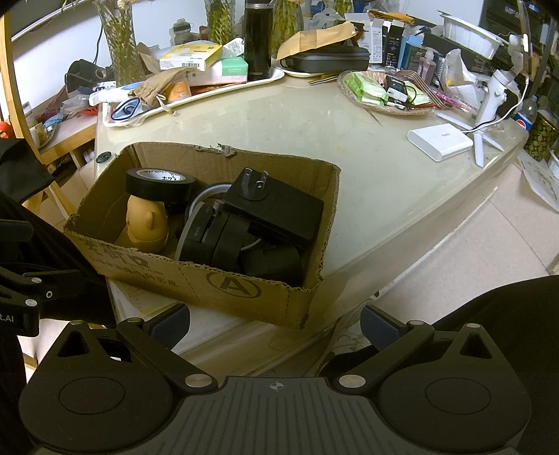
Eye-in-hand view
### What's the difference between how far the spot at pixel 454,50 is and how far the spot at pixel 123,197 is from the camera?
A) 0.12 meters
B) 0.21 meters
B

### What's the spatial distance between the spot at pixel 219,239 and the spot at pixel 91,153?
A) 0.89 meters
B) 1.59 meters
A

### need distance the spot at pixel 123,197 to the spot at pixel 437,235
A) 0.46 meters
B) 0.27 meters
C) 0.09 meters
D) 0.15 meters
A

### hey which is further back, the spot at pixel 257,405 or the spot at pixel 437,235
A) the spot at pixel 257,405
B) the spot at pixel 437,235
B

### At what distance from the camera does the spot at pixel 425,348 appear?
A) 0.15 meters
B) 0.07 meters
B

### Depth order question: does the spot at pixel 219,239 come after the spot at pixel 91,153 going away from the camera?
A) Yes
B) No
B

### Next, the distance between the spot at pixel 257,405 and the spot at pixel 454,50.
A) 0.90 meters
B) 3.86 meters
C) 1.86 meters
A

